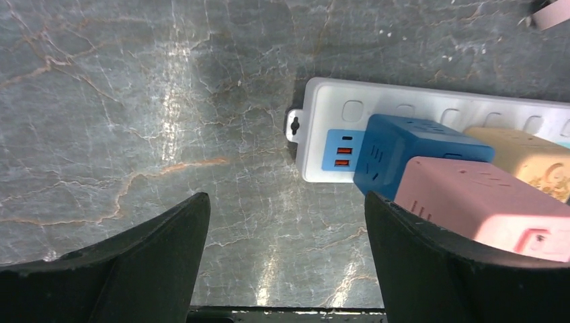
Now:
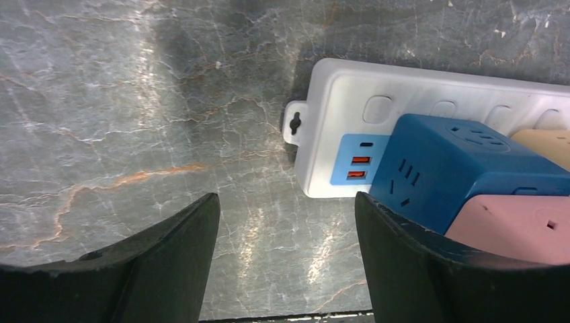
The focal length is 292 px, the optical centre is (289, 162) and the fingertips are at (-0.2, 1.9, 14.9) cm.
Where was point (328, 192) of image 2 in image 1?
[321, 177]
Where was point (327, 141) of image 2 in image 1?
[316, 135]
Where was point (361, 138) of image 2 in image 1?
[342, 132]
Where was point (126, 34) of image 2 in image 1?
[180, 63]
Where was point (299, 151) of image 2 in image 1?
[298, 147]
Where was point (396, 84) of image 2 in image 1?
[366, 93]
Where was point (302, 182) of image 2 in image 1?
[300, 170]
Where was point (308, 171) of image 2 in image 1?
[304, 160]
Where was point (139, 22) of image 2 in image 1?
[188, 55]
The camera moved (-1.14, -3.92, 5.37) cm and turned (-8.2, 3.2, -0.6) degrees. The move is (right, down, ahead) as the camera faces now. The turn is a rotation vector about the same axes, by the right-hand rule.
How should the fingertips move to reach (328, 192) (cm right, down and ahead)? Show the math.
Match in image 1: (321, 177)
Lens distortion: small
With the camera's turn undone = (321, 177) rotated by (8.2, -3.2, 0.6) degrees = (305, 135)
Disparity in y = 135 - 192 = -57 px
Pixels from centre = 135 - 162 = -27 px
Depth = (focal length * move down - pixels from centre * move ahead) / disparity = (292 * (-3.92) - (-27) * 5.37) / (-57) = (-1144.64 - (-144.99)) / (-57) = -999.65 / (-57) = 17.5 cm
Right of the camera = (x - centre x) * depth / focal length = (328 - 289) * 17.5 / 292 = 2.3 cm
Down from the camera = (y - centre y) * depth / focal length = (192 - 162) * 17.5 / 292 = 1.8 cm
From the fingertips = (right, down, depth) - fingertips = (2.3, 1.8, 17.5) - (-0.2, 1.9, 14.9) = (2.5, -0.1, 2.6) cm
Would the fingertips close on that exact spot? no
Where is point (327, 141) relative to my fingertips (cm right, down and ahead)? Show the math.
Match in image 1: (316, 135)
Lens distortion: small
With the camera's turn undone = (316, 135) rotated by (8.2, -3.2, 0.6) degrees = (301, 92)
Disparity in y = 92 - 141 = -49 px
Pixels from centre = 92 - 162 = -70 px
Depth = (focal length * move down - pixels from centre * move ahead) / disparity = (292 * (-3.92) - (-70) * 5.37) / (-49) = (-1144.64 - (-375.9)) / (-49) = -768.74 / (-49) = 15.7 cm
Right of the camera = (x - centre x) * depth / focal length = (327 - 289) * 15.7 / 292 = 2.0 cm
Down from the camera = (y - centre y) * depth / focal length = (141 - 162) * 15.7 / 292 = -1.1 cm
From the fingertips = (right, down, depth) - fingertips = (2.0, -1.1, 15.7) - (-0.2, 1.9, 14.9) = (2.2, -3.0, 0.8) cm
Would the fingertips close on that exact spot? no
